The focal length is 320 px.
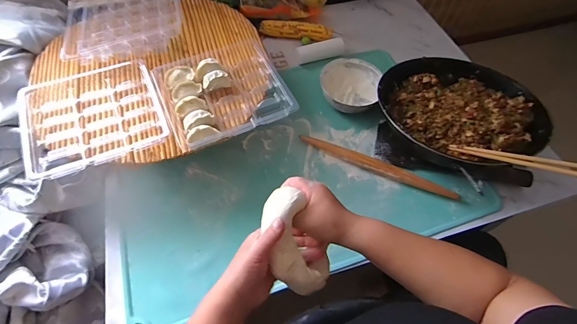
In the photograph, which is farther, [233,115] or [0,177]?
[0,177]

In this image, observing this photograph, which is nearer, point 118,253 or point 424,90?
point 118,253

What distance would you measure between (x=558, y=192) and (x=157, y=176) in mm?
785

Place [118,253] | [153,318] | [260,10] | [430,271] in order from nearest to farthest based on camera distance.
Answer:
[430,271]
[153,318]
[118,253]
[260,10]

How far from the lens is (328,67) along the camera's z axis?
75.3cm

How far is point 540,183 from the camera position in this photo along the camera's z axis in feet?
2.10

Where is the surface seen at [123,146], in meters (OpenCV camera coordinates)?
(-0.272, -0.026, 0.529)

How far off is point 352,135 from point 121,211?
48.0 cm

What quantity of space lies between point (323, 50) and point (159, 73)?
40.6cm

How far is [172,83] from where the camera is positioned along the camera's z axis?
0.58m

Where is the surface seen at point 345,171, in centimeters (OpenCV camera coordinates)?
(11.6, 1.9, 65.2)

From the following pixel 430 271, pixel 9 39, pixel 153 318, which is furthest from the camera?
pixel 9 39

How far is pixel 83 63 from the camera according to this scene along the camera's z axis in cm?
62.6

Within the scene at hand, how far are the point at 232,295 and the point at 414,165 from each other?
46.6 centimetres

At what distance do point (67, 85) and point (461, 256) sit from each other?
697 mm

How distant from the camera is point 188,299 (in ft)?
1.71

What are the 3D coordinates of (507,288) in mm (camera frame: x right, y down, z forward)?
(251, 145, 367)

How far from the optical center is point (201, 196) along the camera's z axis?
2.020ft

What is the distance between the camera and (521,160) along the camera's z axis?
1.669 ft

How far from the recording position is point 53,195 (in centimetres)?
60.5

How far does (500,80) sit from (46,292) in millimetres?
973

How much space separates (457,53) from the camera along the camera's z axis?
87.6 centimetres

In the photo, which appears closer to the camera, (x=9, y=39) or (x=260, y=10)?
(x=9, y=39)
